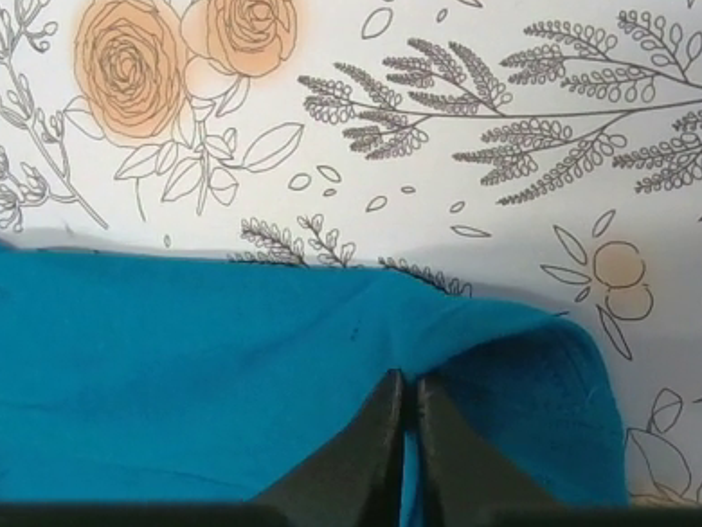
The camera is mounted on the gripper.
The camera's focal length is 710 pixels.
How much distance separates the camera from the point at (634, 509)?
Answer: 1.3 in.
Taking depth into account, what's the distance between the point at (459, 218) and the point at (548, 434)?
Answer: 2.1 in.
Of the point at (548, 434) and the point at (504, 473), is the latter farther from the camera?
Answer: No.
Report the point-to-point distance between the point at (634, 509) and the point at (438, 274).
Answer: 5.2 in.
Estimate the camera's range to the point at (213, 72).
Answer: 7.2 in.
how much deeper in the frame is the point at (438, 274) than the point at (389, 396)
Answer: 1.5 in.
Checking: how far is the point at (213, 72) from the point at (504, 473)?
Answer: 5.2 in.
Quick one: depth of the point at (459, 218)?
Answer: 6.3 in.
